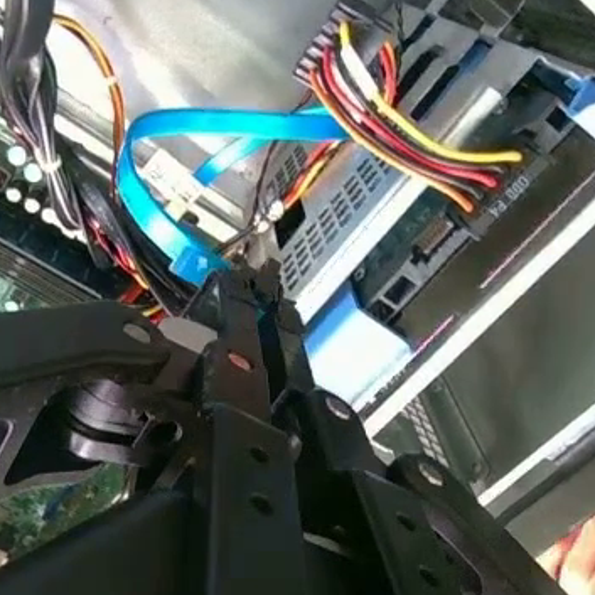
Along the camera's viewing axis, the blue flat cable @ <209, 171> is 26.3cm out.
